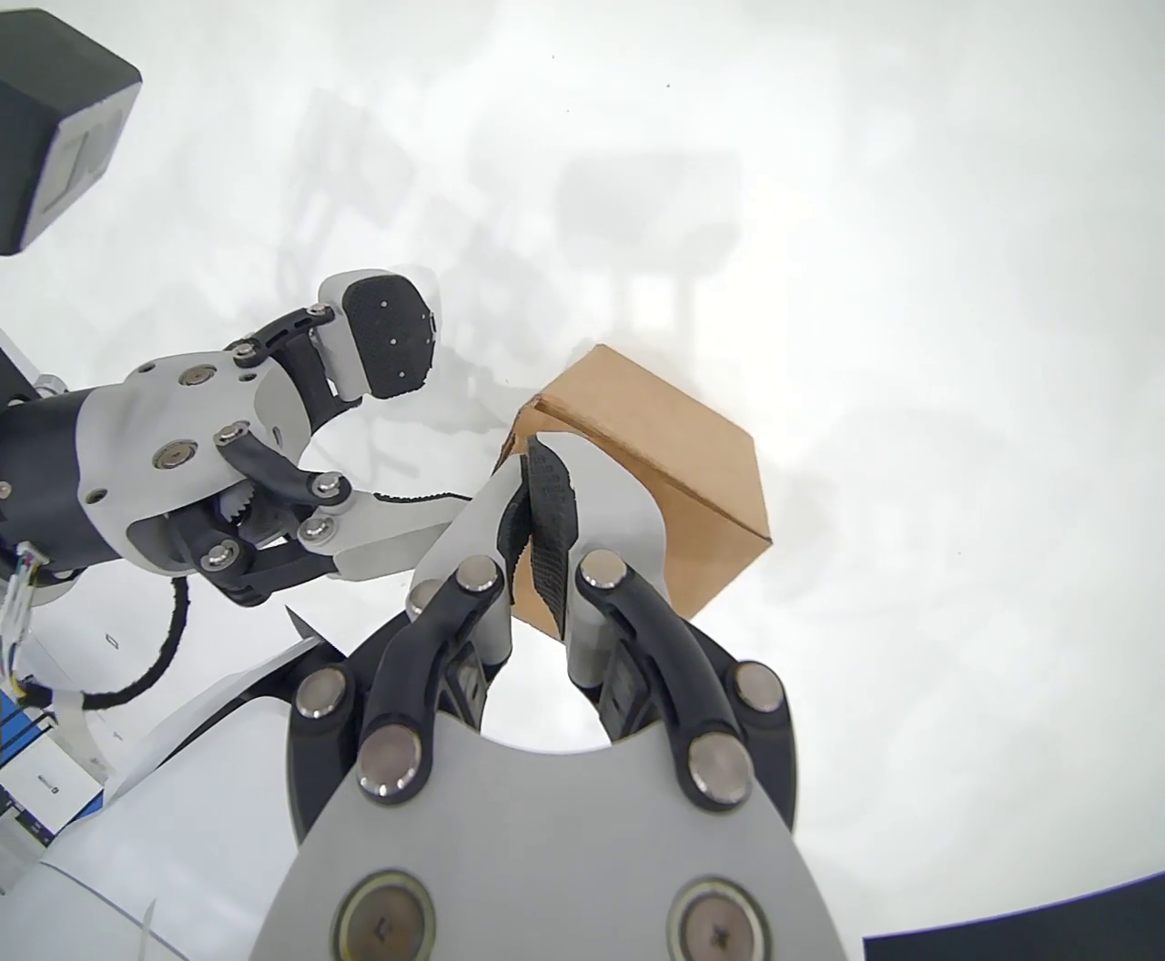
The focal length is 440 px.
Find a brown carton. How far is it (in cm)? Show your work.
Location: (693, 459)
Edges: (548, 385), (755, 558)
Size in pixels = √((755 - 548)² + (558 - 385)²) = 270 px
Actual size ≈ 8.0 cm
Distance = focal length × actual size / size in pixels = 440 × 8.0 / 270 = 13.0 cm
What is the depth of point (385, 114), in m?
0.181
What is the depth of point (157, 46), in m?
0.193
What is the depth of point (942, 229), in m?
0.138
